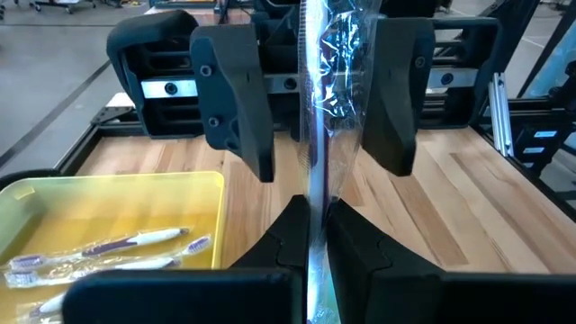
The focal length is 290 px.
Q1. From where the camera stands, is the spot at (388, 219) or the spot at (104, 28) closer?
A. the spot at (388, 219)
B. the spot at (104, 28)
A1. A

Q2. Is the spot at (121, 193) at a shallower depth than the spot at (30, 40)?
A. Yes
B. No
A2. A

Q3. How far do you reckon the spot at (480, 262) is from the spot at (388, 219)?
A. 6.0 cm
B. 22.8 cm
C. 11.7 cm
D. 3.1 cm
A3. C

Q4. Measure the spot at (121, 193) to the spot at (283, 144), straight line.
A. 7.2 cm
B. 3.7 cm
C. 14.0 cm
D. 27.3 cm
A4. D

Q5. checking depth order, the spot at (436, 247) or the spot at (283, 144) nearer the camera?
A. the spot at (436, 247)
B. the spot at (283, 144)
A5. A

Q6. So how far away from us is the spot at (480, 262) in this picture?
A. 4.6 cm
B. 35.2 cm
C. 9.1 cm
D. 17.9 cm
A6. B

